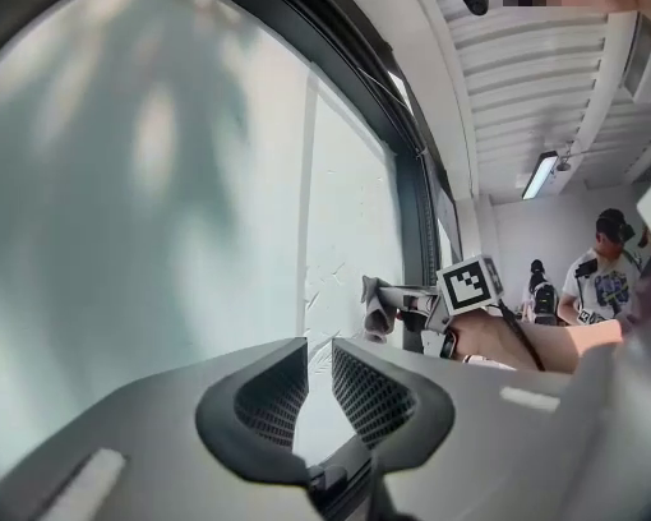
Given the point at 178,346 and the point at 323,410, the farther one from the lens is the point at 323,410.
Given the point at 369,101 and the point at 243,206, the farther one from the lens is the point at 369,101.
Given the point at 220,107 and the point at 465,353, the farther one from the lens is the point at 465,353.
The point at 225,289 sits 16.2 cm from the camera.
